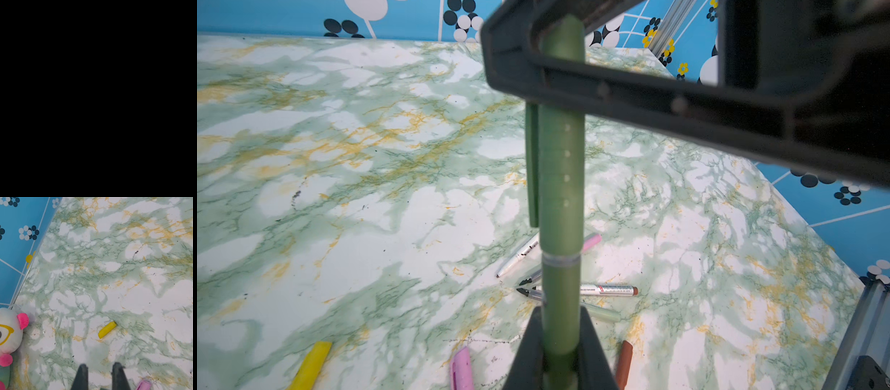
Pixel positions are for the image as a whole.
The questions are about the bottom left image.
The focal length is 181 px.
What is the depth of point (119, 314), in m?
0.352
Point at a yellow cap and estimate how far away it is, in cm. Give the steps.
Pixel: (107, 329)
Edges: (98, 336), (115, 322)
Apparent size = √((115 − 98)² + (336 − 322)²) = 22 px
True size ≈ 4.2 cm
Depth = focal length × true size ÷ apparent size = 181 × 4.2 ÷ 22 = 34.6 cm
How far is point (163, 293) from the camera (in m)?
0.323
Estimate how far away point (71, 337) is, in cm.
39.3
